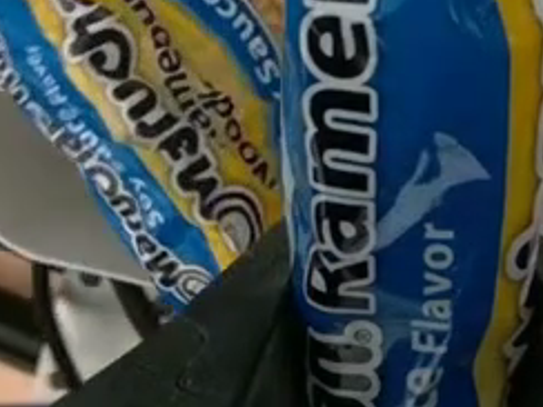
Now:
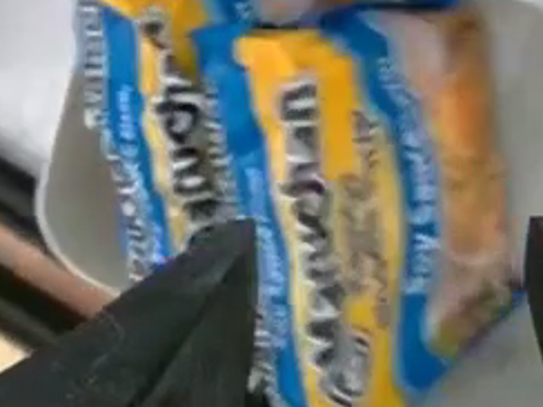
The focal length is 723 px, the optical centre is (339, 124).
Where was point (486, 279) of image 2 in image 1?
hidden
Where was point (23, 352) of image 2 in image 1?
out of view
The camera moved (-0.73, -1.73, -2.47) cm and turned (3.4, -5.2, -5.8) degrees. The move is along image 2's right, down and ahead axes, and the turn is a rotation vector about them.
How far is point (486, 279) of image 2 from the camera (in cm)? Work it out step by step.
Same point in image 1: hidden, so can't triangulate
Estimated depth: about 25.6 cm
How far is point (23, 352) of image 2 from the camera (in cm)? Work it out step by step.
Same point in image 1: out of view, so can't triangulate
Estimated depth: about 33.9 cm
